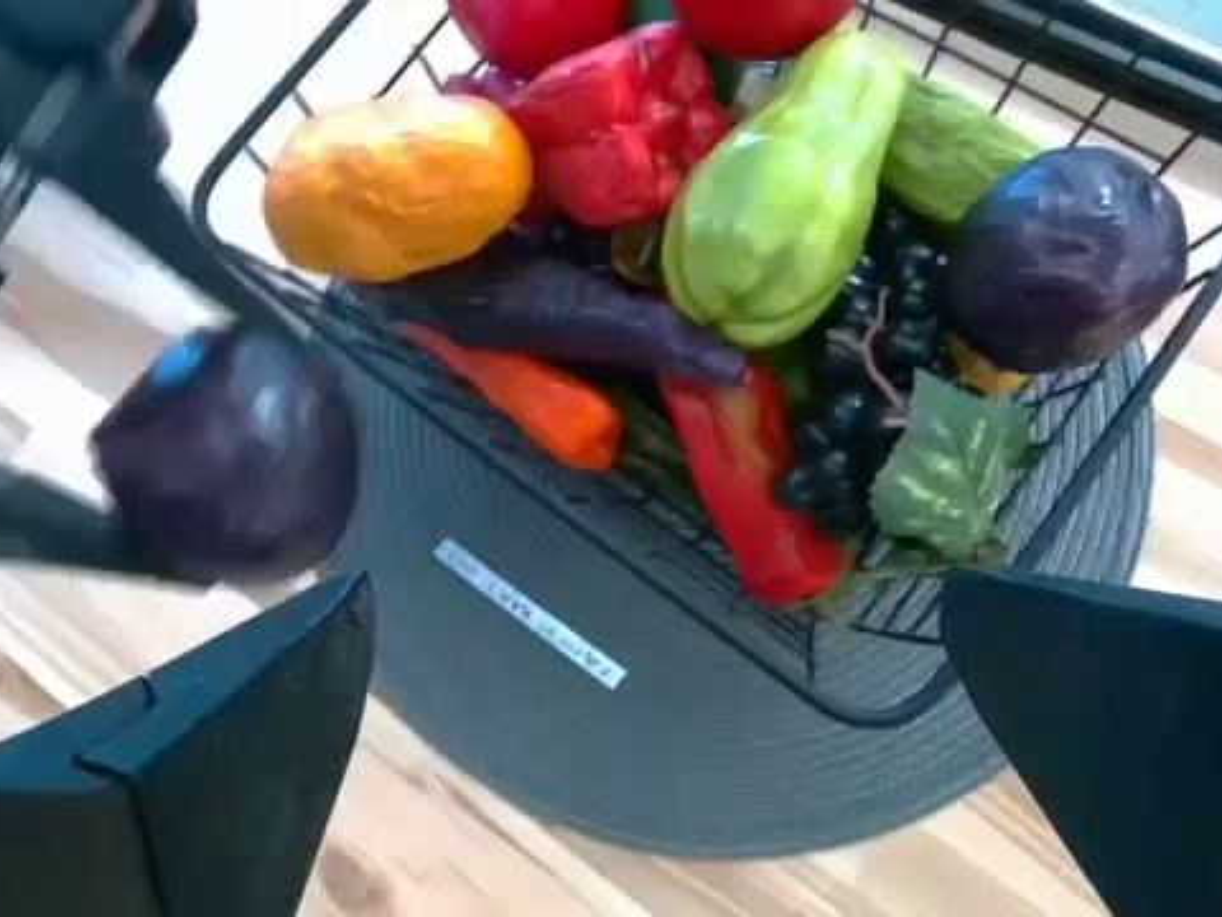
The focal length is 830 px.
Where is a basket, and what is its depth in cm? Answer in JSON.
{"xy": [1060, 59], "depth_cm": 37.7}
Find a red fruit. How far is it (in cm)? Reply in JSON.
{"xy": [510, 47], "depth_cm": 29.1}
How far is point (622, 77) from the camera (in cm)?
26.1
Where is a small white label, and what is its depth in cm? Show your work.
Position in the image: (546, 625)
Opposite edges: (438, 546), (620, 681)
Apparent size = sqrt((620 - 438)^2 + (681 - 546)^2) = 227 px
Real size ≈ 9.9 cm
Distance from the camera = focal length * real size / apparent size = 830 * 9.9 / 227 = 36.2 cm
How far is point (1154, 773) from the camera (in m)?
0.073
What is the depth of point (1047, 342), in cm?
23.0
